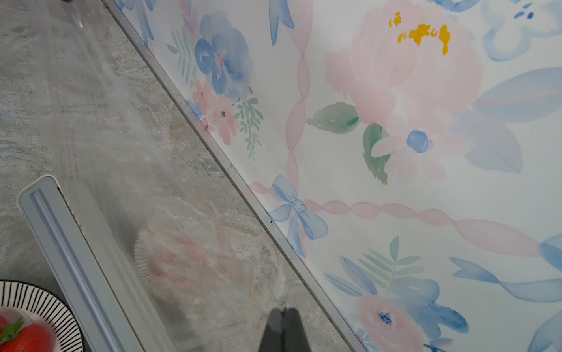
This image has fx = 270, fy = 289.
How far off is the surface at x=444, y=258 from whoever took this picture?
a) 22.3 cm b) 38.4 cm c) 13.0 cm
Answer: b)
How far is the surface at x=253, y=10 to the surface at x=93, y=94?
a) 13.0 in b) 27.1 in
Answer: a)
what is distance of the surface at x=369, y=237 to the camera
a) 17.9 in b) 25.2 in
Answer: a)
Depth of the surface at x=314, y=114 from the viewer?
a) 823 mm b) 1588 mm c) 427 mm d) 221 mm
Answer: c)
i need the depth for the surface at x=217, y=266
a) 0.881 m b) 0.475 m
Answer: b)
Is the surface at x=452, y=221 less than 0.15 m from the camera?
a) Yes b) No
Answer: b)
